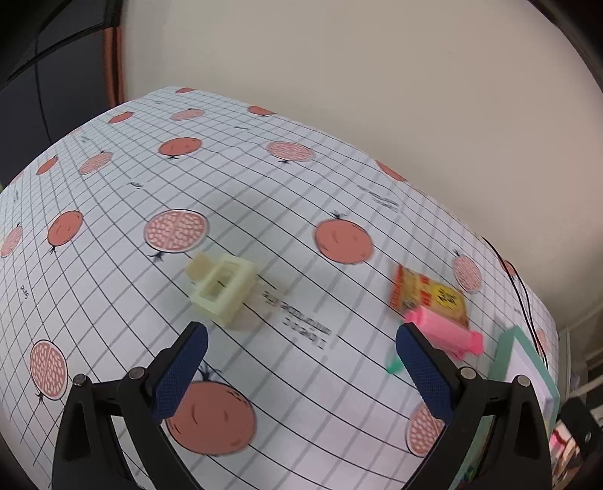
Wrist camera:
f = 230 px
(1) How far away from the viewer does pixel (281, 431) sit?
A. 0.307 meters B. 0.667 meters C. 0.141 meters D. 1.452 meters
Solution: C
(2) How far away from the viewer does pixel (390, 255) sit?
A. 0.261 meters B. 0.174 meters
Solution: A
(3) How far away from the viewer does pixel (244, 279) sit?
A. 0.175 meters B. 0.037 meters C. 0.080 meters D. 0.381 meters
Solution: A
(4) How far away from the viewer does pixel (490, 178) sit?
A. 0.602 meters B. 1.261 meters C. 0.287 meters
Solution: C
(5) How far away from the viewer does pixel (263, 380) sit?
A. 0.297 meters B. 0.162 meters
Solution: B
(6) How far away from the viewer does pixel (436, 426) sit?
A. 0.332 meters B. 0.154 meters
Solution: B
